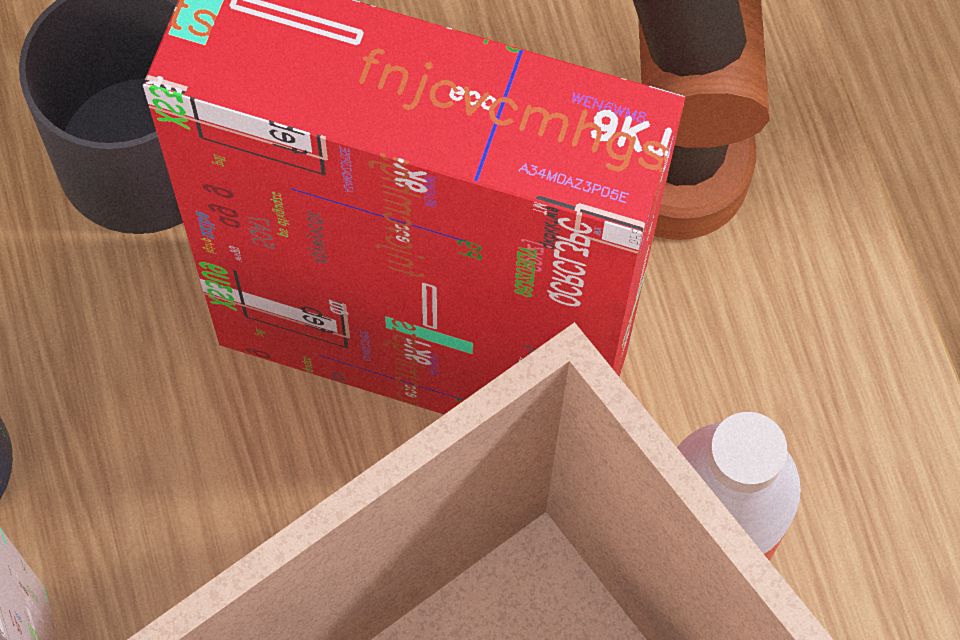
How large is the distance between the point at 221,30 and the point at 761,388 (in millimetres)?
374

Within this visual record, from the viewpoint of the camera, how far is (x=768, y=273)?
1.08 metres

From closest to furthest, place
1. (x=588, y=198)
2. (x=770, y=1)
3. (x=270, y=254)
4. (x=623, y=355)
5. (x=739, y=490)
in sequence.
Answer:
1. (x=588, y=198)
2. (x=739, y=490)
3. (x=270, y=254)
4. (x=623, y=355)
5. (x=770, y=1)

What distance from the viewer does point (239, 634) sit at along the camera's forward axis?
0.84 meters

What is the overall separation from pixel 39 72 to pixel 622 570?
36.4cm

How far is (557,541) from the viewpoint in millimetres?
1030

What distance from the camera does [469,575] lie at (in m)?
1.02

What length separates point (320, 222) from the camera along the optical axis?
87.1cm

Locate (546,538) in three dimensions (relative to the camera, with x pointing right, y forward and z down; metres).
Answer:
(0.032, 1.031, 0.104)

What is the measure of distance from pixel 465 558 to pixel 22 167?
308mm

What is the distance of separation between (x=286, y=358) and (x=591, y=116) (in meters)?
0.30

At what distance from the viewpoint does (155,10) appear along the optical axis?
1037mm

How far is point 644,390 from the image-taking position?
1.06 metres

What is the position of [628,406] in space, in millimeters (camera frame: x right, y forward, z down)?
(57, 826, 33)

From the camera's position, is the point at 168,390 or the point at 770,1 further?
the point at 770,1

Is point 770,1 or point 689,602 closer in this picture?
point 689,602

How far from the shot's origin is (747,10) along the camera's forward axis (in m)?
0.97
